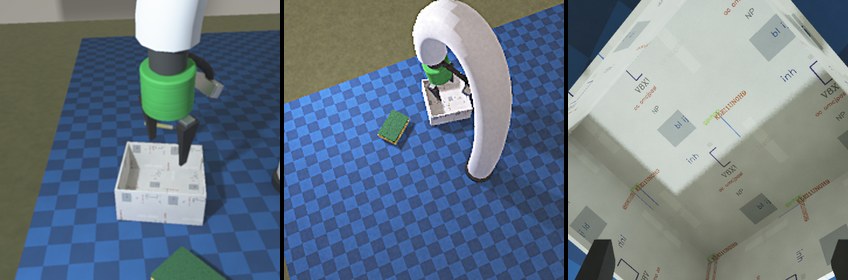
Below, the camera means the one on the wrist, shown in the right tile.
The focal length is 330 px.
Which is farther away in this picture, the spot at pixel (801, 0) or the bin seen at (724, 156)?
A. the bin seen at (724, 156)
B. the spot at pixel (801, 0)

A.

Which has the lower depth value, the spot at pixel (841, 219) or the spot at pixel (712, 191)?
A. the spot at pixel (712, 191)
B. the spot at pixel (841, 219)

B.

What's the distance from my viewpoint to the spot at pixel (640, 242)?
A. 1 in
B. 8 in
C. 2 in
D. 4 in

B.

What is the distance between the camera and the spot at pixel (697, 275)?
A. 5 in
B. 8 in
C. 3 in

B.

